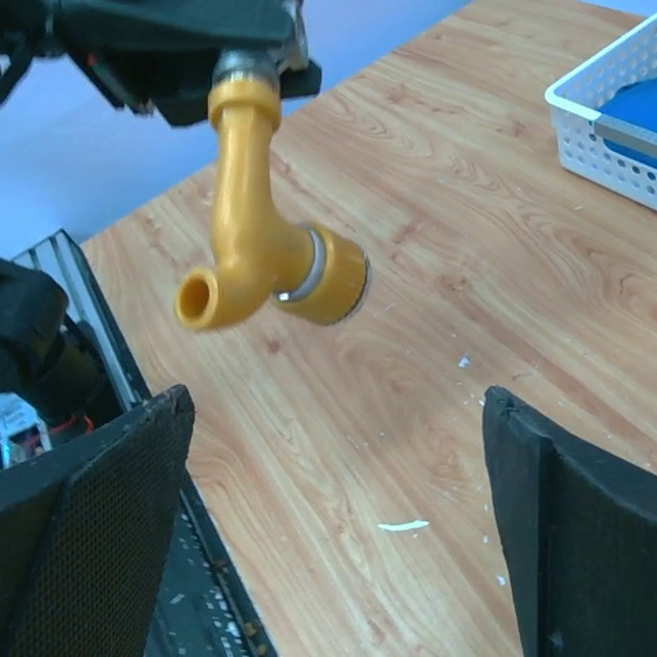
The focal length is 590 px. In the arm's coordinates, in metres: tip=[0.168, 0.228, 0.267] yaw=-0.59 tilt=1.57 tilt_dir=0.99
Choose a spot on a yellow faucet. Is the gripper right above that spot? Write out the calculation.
Yellow faucet: at (285, 263)
Going straight down, the gripper lands at: (473, 638)
Offset right in the image ~ -0.025 m
Offset up in the image ~ 0.065 m
Image right, in the arm's axes = (cos(yaw), sin(yaw)) = (cos(-0.59), sin(-0.59)) = (0.831, -0.556)
Image up, in the arm's axes = (-sin(yaw), cos(yaw)) = (0.556, 0.831)
Move = offset right * image right + offset up * image up = -0.025 * (0.831, -0.556) + 0.065 * (0.556, 0.831) = (0.015, 0.068) m
Target = tip + move = (0.168, 0.228) + (0.015, 0.068) = (0.183, 0.296) m
Distance to move = sqrt(0.015**2 + 0.068**2) = 0.070 m
Lined up (within 0.02 m)? 0.070 >= 0.02, so no
